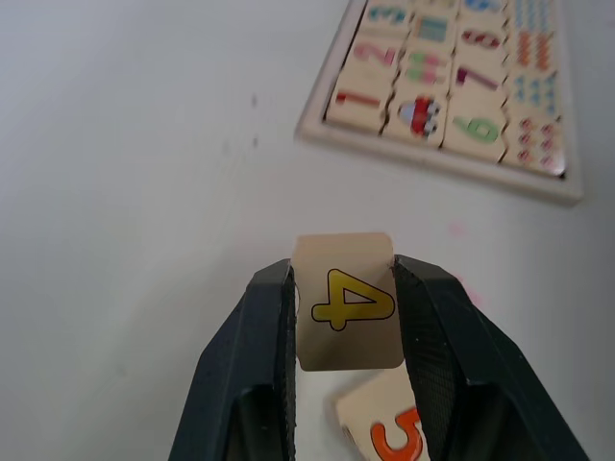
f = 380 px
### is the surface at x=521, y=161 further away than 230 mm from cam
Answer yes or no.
No

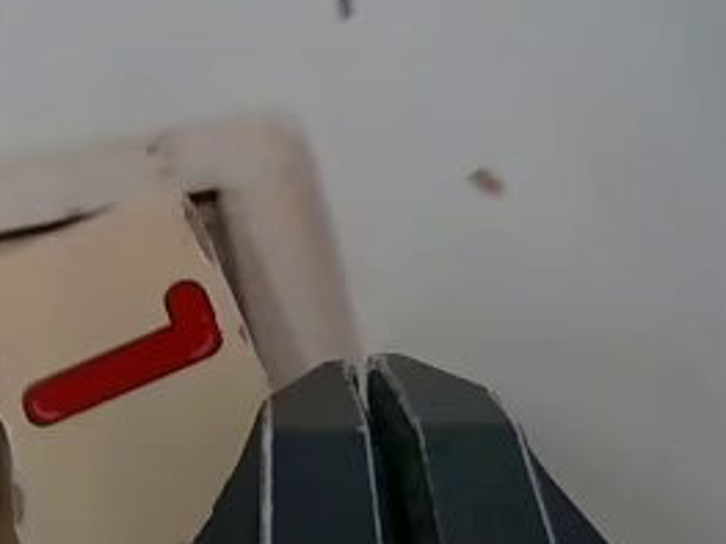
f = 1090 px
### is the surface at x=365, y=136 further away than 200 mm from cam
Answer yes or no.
No

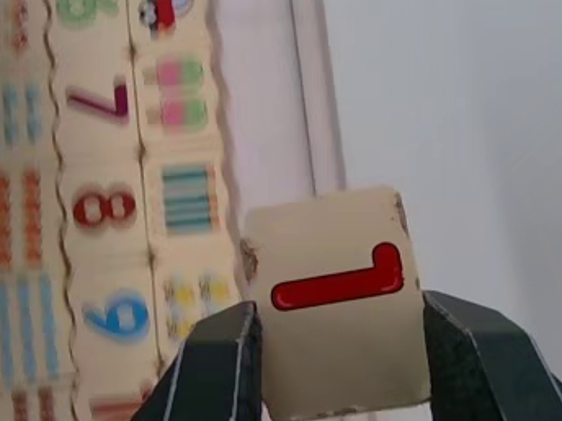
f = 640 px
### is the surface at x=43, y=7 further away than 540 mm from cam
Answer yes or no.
No

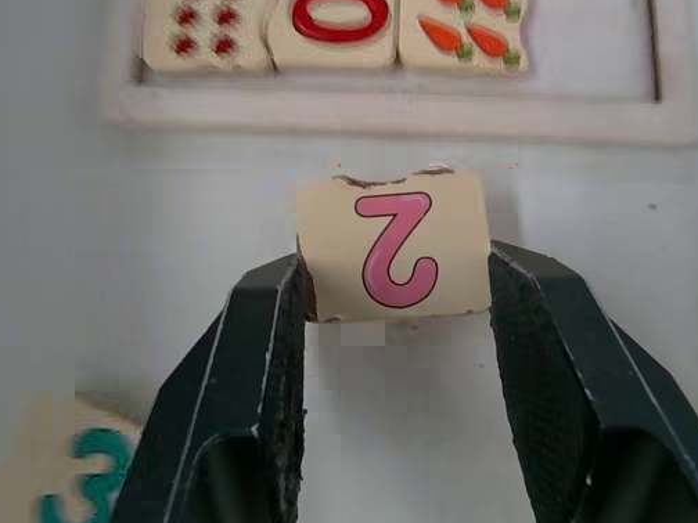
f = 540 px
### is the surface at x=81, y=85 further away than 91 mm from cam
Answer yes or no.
Yes

